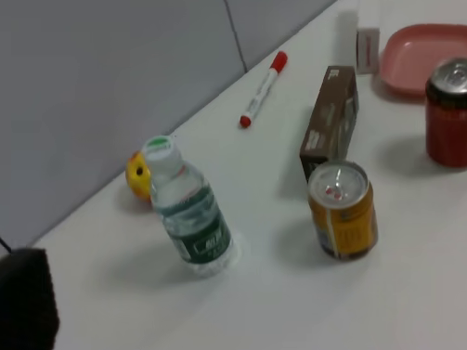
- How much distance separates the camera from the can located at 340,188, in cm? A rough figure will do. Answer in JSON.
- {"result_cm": 45}
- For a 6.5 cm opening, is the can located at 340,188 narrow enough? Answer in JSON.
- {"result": true}
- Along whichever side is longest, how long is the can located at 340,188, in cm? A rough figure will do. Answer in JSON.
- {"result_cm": 9}
